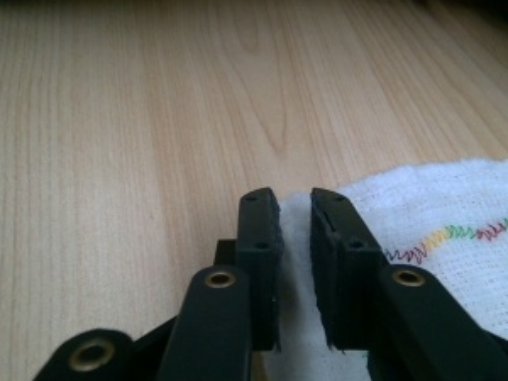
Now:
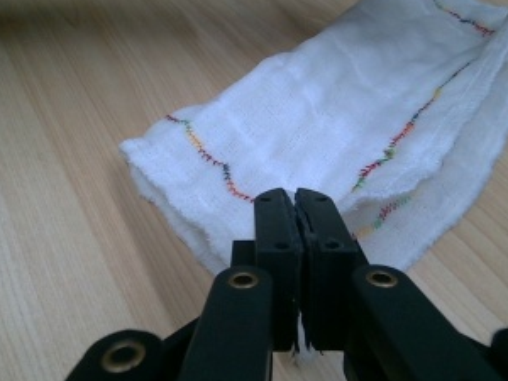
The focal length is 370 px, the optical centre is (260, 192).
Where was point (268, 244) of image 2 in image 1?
on the gripper
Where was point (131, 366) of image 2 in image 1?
on the gripper
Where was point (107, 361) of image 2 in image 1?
on the gripper
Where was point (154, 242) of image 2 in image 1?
out of view
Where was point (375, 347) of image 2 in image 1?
on the gripper
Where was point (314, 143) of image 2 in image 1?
out of view
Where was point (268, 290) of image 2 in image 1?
on the gripper
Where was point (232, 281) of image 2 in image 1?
on the gripper
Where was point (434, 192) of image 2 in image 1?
out of view
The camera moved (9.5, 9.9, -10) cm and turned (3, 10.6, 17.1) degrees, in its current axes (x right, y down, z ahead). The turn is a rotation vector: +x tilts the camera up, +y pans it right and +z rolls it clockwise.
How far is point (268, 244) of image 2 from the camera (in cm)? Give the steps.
In image 1: it moves with the camera, so can't triangulate
Depth by eye ≈ 8.1 cm
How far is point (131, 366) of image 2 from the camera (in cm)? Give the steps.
In image 1: it moves with the camera, so can't triangulate
Depth by eye ≈ 5.4 cm
